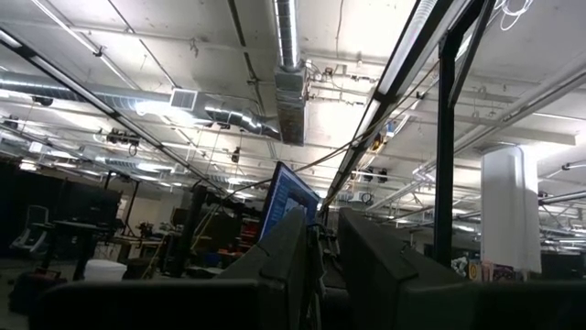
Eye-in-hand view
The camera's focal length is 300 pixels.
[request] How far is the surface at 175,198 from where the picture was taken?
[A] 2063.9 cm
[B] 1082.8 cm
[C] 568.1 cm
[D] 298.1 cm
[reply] [C] 568.1 cm
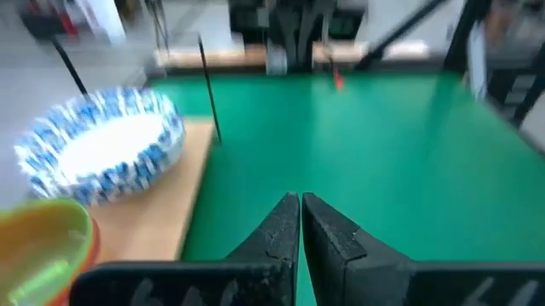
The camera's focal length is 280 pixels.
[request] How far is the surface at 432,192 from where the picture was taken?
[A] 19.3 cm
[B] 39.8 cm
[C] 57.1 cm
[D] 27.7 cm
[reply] [B] 39.8 cm
